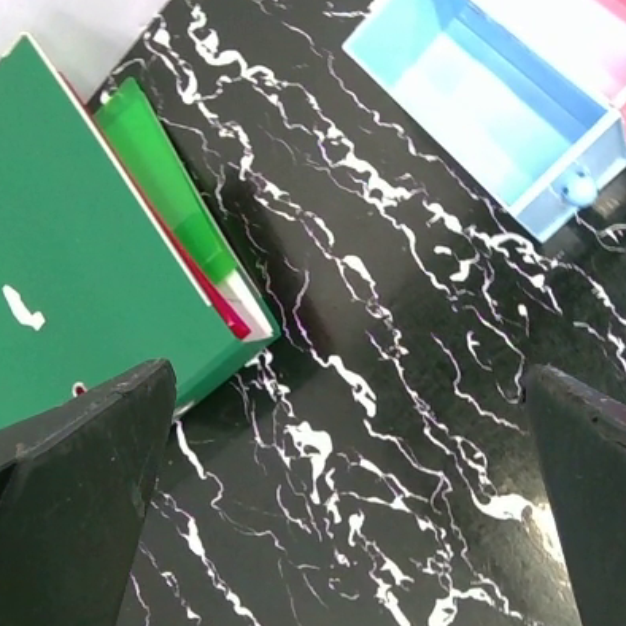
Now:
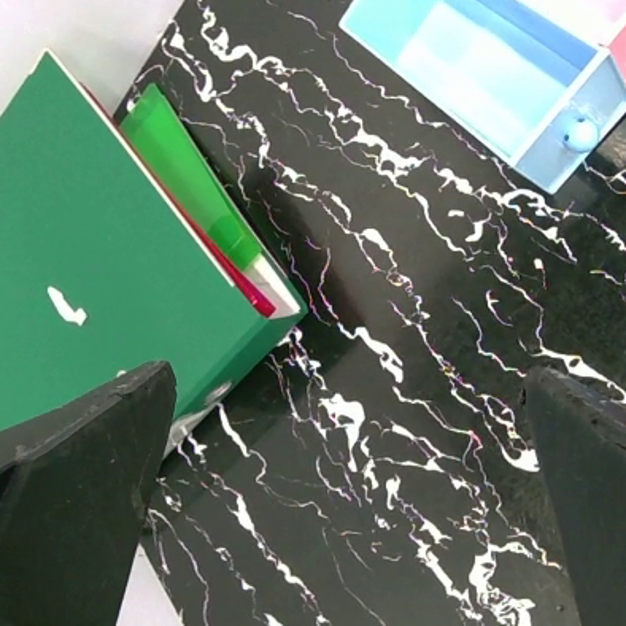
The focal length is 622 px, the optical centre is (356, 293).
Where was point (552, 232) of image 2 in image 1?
[538, 280]
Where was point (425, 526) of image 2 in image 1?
[386, 566]
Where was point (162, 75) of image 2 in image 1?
[143, 70]
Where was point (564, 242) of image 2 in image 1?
[550, 291]
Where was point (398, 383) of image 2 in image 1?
[369, 417]
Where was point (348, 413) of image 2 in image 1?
[315, 443]
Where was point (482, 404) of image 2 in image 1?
[455, 446]
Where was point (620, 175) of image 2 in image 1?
[610, 231]
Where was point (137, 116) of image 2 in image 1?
[111, 110]
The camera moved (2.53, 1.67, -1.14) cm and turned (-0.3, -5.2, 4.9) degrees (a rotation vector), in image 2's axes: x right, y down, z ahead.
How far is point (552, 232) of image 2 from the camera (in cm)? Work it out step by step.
Match in image 1: (538, 280)
Lens distortion: small
Without the rotation = (538, 280) rotated by (0.3, 5.2, -4.9) degrees = (599, 258)
Disparity in x = 599 − 552 = 47 px
Pixels from centre = 599 − 356 = 243 px
Depth = (focal length × move right − pixels from centre × move ahead) ÷ disparity = (622 × 2.53 − 243 × (-1.14)) ÷ 47 = (1573.66 − (-277.02)) ÷ 47 = 1850.68 ÷ 47 = 39.4 cm
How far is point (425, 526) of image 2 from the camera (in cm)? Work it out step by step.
Match in image 1: (386, 566)
Lens distortion: small
Without the rotation = (386, 566) rotated by (0.3, 5.2, -4.9) degrees = (466, 559)
Disparity in x = 466 − 425 = 41 px
Pixels from centre = 466 − 356 = 110 px
Depth = (focal length × move right − pixels from centre × move ahead) ÷ disparity = (622 × 2.53 − 110 × (-1.14)) ÷ 41 = (1573.66 − (-125.4)) ÷ 41 = 1699.06 ÷ 41 = 41.4 cm
